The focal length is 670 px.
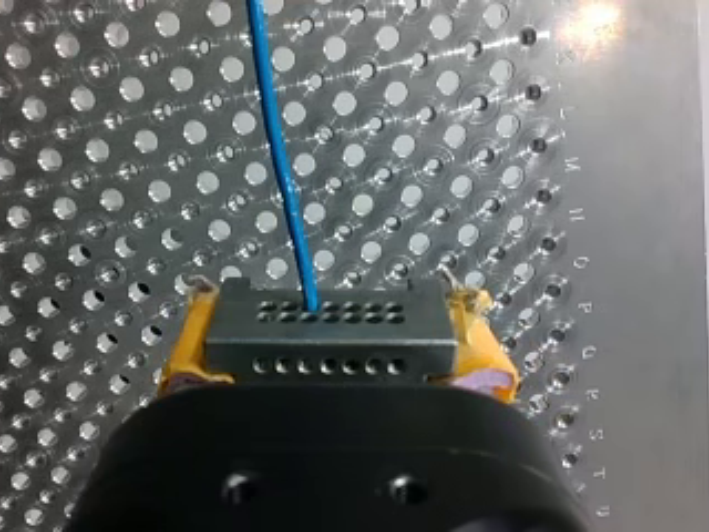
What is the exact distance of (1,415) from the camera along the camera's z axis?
30.0cm

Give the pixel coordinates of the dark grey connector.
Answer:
(326, 338)

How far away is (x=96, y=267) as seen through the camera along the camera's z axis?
28.1 centimetres

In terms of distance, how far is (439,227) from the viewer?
28.1 cm

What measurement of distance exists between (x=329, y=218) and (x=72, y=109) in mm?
110

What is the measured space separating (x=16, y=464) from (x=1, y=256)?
10.2cm

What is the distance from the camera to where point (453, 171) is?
0.900ft

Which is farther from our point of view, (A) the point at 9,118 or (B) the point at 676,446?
(B) the point at 676,446

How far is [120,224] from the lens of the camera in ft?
0.904

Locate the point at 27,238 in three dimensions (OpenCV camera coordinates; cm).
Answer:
(-13.7, -1.2, 27.7)

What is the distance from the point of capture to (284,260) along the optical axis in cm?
28.3

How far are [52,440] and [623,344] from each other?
269 millimetres

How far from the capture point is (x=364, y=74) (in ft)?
0.860

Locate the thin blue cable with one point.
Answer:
[278, 156]

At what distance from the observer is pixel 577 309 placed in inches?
12.07

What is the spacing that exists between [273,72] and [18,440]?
20.4cm

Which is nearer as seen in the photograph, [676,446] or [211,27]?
[211,27]

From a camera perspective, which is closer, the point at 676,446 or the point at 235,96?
the point at 235,96

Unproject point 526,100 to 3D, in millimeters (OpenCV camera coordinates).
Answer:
(68, -65, 268)
